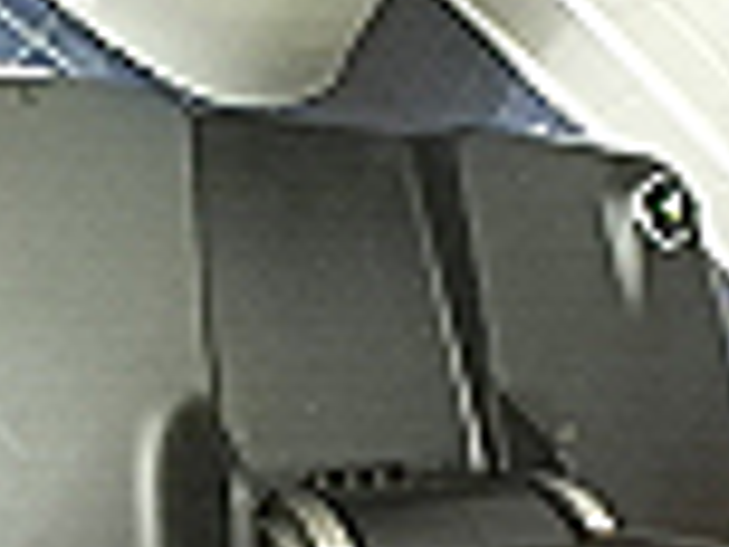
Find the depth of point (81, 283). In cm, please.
approximately 44.8 cm

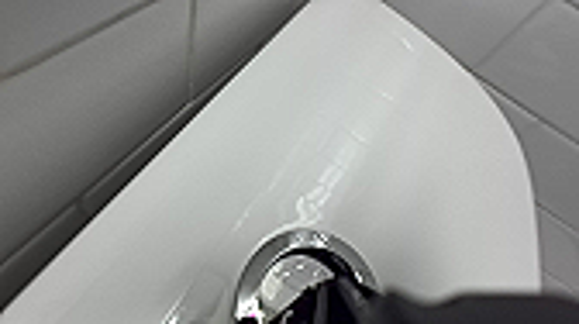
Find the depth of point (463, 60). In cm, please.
approximately 27.9 cm

